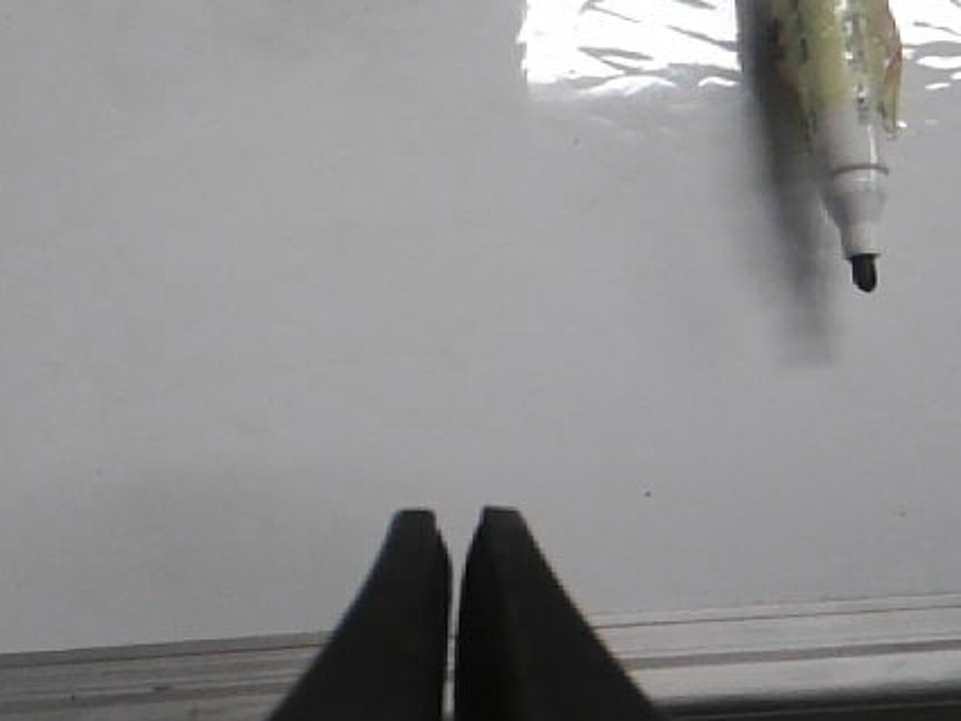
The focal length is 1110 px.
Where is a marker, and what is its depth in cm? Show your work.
Pixel: (833, 19)
Endpoints: (784, 43), (889, 15)
Span in pixels = sqrt((889 - 784)**2 + (43 - 15)**2) = 109 px
Physical span ~ 2.4 cm
Depth = focal length * physical span / span in pixels = 1110 * 2.4 / 109 = 24.4 cm
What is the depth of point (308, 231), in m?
0.255
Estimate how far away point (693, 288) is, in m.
0.251
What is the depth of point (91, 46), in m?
0.269
